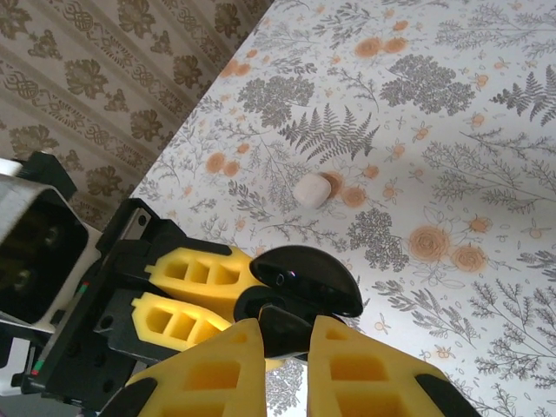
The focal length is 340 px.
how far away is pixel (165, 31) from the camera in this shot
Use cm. The depth is 64.1 centimetres.
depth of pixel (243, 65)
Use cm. I'd estimate 65.2 centimetres.
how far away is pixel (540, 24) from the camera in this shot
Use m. Looks like 0.412 metres.
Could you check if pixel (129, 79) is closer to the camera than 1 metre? yep
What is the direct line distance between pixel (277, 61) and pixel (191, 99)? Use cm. 23.0 centimetres or so.
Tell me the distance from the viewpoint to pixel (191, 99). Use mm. Pixel (191, 99) sits about 738 millimetres away.
